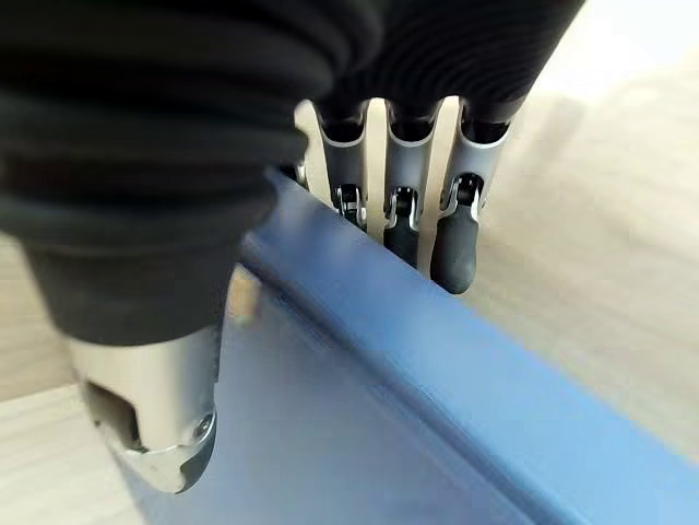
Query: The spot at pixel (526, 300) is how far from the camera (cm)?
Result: Looks like 14.0 cm.
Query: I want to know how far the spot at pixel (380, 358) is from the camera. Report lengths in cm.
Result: It's roughly 8.2 cm from the lens.
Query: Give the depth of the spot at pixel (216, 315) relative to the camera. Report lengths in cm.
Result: Depth: 6.6 cm.
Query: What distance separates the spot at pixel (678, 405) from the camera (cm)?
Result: Approximately 11.5 cm.
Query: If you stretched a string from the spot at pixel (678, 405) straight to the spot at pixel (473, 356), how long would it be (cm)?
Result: Straight line: 9.4 cm.
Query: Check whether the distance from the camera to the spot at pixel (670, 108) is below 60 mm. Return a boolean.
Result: false
